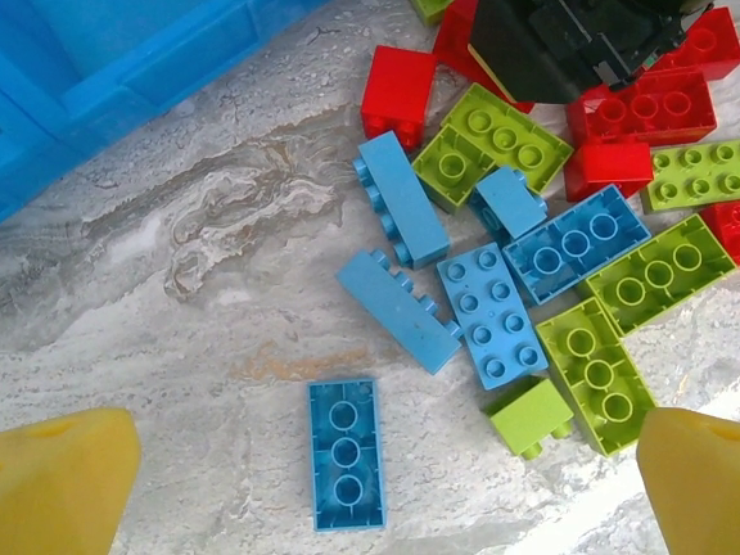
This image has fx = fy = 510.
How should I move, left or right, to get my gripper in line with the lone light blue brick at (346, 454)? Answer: left
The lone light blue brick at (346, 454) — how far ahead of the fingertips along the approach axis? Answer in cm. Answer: 9.6
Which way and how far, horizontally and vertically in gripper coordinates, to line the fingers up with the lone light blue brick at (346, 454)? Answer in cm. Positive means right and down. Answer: (-1.7, 11.1)
